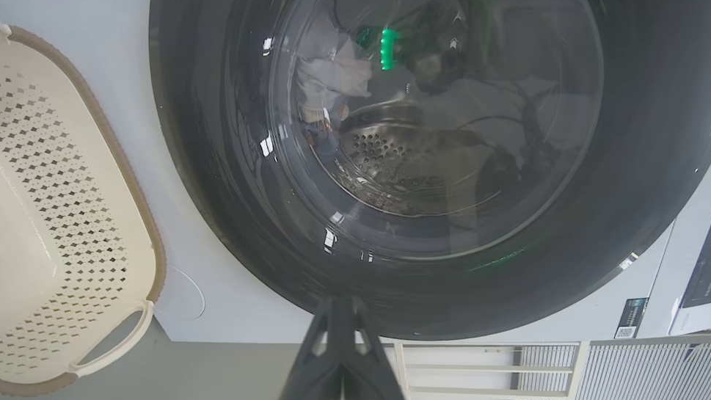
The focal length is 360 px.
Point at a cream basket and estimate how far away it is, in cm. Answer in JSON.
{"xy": [23, 260], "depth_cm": 39.6}
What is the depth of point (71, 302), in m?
0.398
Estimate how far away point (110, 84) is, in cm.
34.9
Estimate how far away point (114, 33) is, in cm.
32.2
